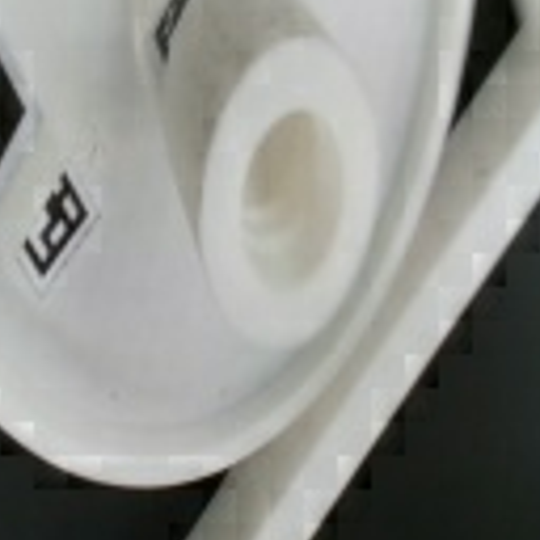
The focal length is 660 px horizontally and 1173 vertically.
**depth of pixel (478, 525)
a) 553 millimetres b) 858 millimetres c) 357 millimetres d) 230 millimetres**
c) 357 millimetres

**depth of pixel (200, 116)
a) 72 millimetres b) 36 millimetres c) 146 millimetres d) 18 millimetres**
c) 146 millimetres

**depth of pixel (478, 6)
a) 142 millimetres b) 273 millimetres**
b) 273 millimetres

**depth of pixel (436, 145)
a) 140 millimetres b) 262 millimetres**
b) 262 millimetres

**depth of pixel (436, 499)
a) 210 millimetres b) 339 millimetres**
b) 339 millimetres

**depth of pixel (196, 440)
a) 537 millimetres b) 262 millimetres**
b) 262 millimetres

